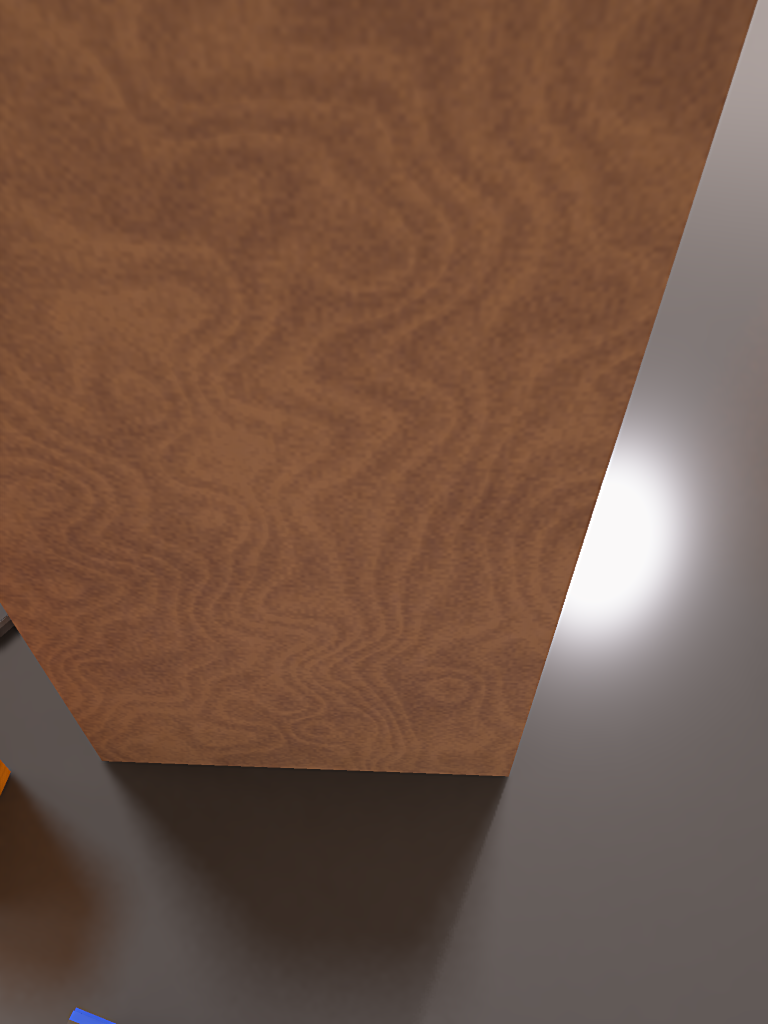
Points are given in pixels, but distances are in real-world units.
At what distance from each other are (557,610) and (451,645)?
37mm

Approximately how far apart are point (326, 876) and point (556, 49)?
279mm

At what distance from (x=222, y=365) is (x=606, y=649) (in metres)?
0.261

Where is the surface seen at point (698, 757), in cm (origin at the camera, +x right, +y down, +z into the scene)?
(13.6, 10.6, 32.3)

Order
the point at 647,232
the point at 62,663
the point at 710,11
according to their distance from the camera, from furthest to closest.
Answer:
the point at 62,663, the point at 647,232, the point at 710,11

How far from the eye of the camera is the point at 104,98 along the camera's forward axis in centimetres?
12.3

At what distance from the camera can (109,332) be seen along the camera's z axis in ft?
0.515

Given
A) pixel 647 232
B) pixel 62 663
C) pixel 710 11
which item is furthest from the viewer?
pixel 62 663

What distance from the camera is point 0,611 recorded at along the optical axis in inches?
14.21

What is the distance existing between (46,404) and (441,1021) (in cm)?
23.9

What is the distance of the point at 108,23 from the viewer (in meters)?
0.115

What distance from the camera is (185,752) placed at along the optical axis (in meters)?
0.310

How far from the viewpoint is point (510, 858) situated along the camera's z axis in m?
0.295

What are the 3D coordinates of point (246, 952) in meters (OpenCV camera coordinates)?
(-0.050, 0.160, 0.272)

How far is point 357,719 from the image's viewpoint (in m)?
0.283

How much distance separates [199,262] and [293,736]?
20.4 centimetres

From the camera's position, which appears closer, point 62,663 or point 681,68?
point 681,68

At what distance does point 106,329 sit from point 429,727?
192 mm

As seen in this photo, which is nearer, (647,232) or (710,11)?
(710,11)

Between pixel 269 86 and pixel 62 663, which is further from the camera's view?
pixel 62 663

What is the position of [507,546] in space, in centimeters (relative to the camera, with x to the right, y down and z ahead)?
(3.4, 0.9, 20.4)

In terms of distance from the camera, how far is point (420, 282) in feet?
0.478

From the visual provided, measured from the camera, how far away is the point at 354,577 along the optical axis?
217 millimetres
